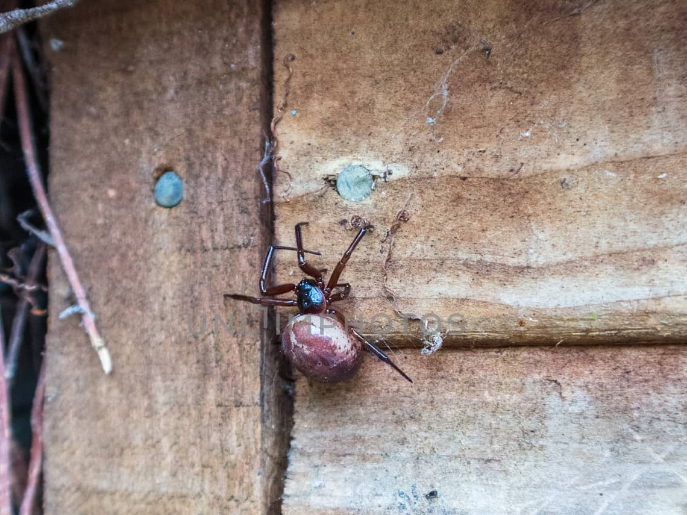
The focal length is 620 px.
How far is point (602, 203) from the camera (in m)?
0.077
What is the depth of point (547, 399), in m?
0.079
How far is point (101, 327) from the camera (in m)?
0.092
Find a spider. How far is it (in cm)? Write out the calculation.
Position in the image: (317, 318)
Edges: (278, 247), (349, 377)
Apparent size = √((349 - 278)² + (377 - 247)²) = 148 px
True size ≈ 2.0 cm
Depth = focal length × true size / apparent size = 620 × 2.0 / 148 = 8.4 cm
